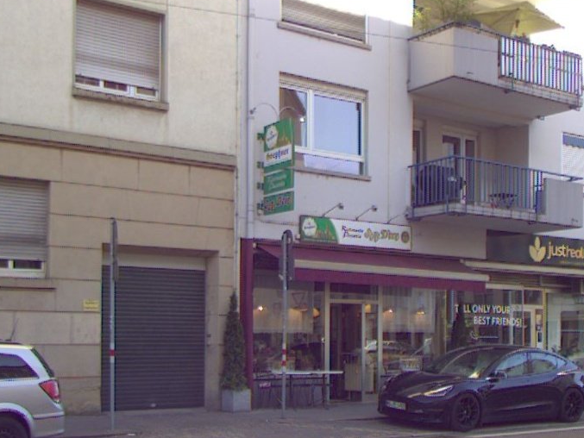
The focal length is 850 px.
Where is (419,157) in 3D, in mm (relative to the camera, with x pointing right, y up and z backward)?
(2802, 1283, -19004)

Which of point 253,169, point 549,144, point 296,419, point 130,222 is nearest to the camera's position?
point 296,419

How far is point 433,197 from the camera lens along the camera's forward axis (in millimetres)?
20214

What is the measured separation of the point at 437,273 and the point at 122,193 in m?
7.19

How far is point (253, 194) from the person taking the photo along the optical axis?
1705 centimetres

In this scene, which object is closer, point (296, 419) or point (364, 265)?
point (296, 419)

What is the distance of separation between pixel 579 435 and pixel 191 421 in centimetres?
598

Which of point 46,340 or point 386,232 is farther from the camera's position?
point 386,232

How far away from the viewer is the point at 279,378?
14997mm

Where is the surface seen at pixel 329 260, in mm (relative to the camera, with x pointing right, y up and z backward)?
(728, -813, -16845)

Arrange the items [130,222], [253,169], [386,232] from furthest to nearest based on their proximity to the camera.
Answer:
[386,232] → [253,169] → [130,222]

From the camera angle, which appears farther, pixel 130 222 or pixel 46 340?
pixel 130 222

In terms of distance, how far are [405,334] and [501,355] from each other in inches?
160

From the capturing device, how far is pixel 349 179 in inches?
730

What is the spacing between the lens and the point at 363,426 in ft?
44.7

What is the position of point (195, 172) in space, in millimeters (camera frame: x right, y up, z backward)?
(-1846, 848, -16335)

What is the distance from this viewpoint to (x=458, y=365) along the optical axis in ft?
52.0

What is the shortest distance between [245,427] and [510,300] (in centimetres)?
1153

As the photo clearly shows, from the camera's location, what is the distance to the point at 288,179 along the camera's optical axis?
17.6 meters

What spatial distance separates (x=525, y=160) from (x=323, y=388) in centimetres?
813

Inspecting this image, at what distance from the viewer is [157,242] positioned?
15766mm

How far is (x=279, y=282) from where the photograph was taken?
1822 centimetres

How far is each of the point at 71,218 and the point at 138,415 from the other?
3527mm
